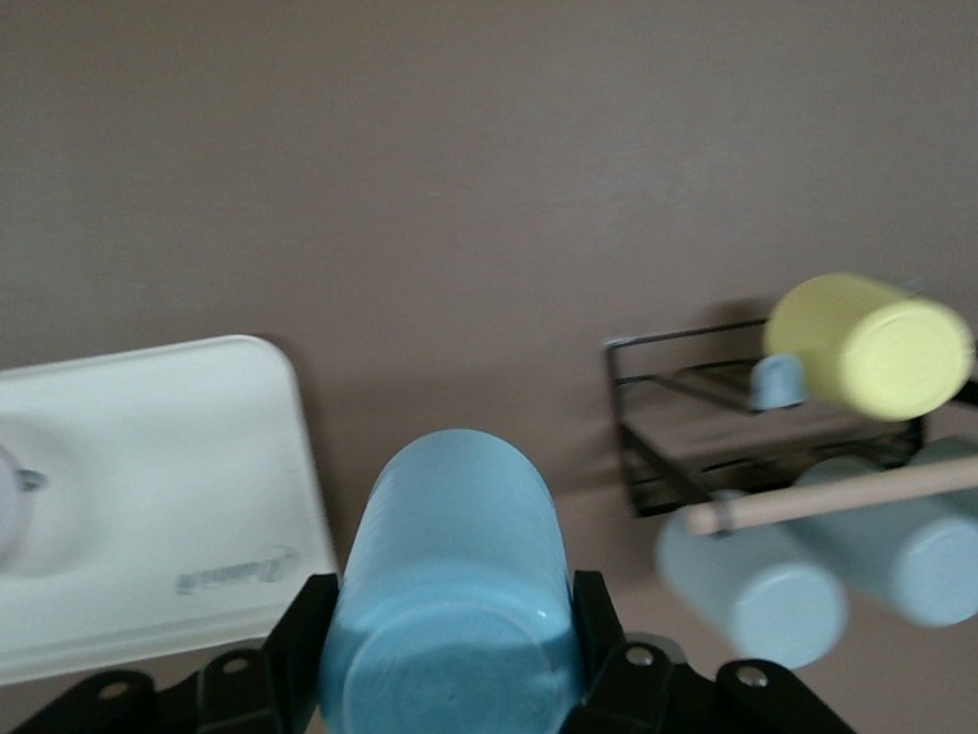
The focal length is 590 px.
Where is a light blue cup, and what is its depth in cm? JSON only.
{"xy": [453, 638], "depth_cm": 11.7}
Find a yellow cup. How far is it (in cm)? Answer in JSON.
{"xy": [888, 352], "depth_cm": 27.5}
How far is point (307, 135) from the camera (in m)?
0.39
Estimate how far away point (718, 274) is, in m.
0.42
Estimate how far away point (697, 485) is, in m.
0.30
